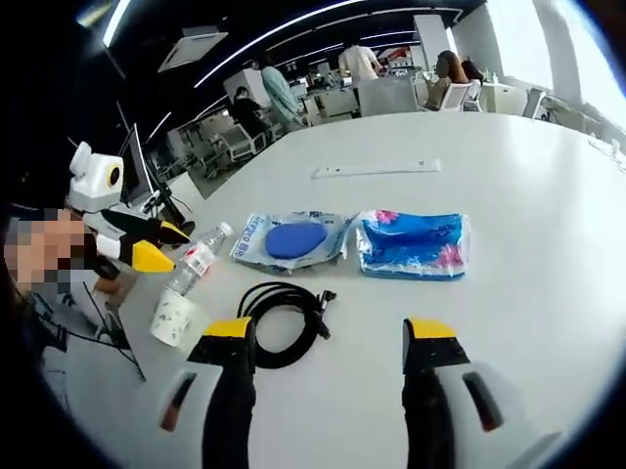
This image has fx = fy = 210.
Query: Which is farther out, the cloth pack @ column 293, row 239 or point column 309, row 189?
Result: point column 309, row 189
Query: Please give distance of the cloth pack @ column 293, row 239 from the power strip @ column 377, row 169. (in centimetres)
Result: 24.8
Query: What's the camera's distance to the power strip @ column 377, row 169, in centimetres?
Result: 43.3
